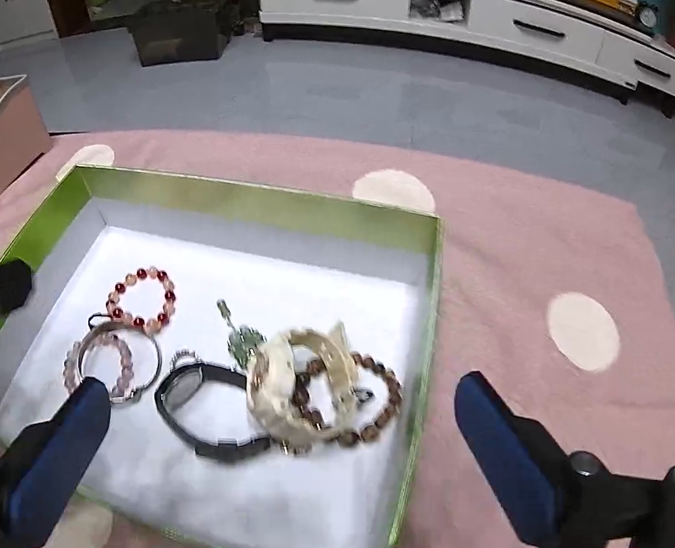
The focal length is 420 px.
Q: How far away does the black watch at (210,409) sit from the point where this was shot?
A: Approximately 24.1 centimeters.
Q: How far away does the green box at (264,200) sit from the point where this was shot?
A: Approximately 26.6 centimeters.
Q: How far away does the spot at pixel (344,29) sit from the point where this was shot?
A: Approximately 151.0 centimeters.
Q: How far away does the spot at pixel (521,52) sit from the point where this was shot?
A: Approximately 141.3 centimeters.
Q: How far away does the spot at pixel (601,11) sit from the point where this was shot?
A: Approximately 118.6 centimeters.
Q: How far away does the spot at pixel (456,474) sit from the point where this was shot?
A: Approximately 22.5 centimeters.
